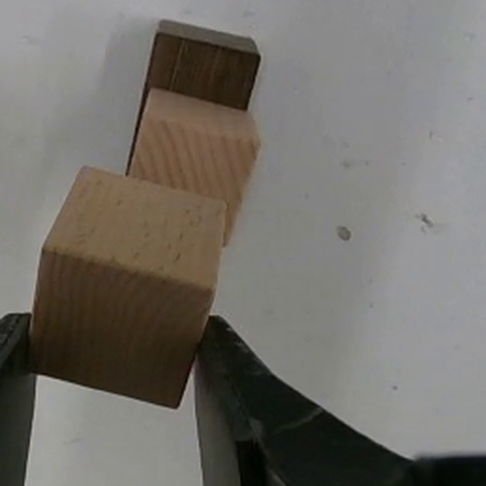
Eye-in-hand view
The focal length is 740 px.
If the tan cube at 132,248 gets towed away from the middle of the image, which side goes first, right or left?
left
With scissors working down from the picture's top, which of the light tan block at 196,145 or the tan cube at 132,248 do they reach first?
the light tan block
